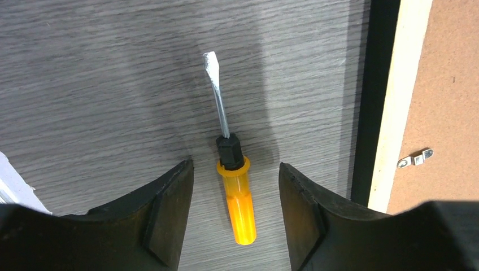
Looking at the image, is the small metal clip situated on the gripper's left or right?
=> Right
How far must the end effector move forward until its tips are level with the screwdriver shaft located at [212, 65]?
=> About 22 mm
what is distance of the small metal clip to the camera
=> About 162 mm
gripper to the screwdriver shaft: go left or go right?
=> Left
